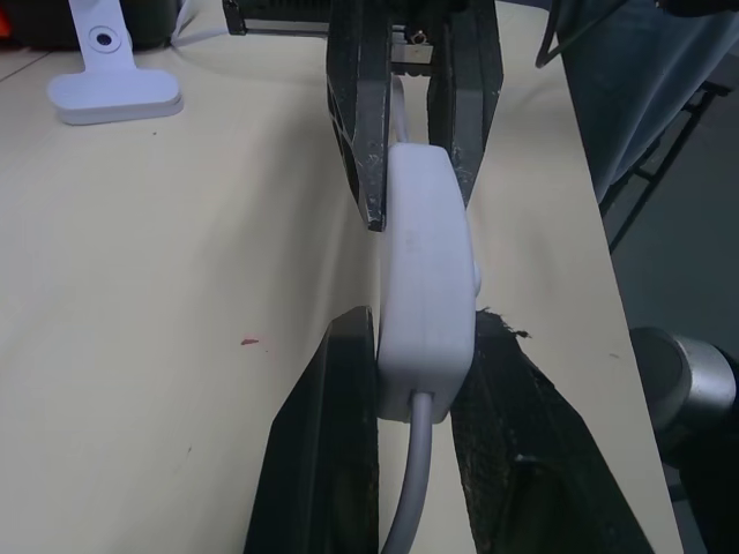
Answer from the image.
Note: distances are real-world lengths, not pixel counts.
distance the spot at pixel [348, 322] to the spot at pixel [453, 200]: 0.030m
measured depth of the spot at pixel [696, 379]: 0.320m
distance from camera to the spot at pixel [348, 322]: 0.085m
proximity winner the spot at pixel [258, 298] vs the spot at pixel [491, 37]: the spot at pixel [491, 37]
direct distance the spot at pixel [661, 344]–the spot at pixel [412, 255]: 0.354m
which farther the spot at pixel [661, 344] vs the spot at pixel [453, 200]: the spot at pixel [661, 344]
